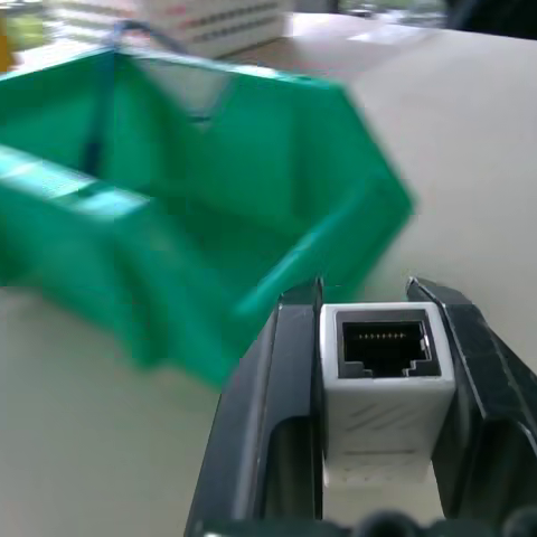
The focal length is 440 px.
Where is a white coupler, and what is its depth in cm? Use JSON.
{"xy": [384, 380], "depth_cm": 6.4}
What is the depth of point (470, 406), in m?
0.059
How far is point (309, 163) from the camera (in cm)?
19.6
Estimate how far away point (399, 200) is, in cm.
18.6
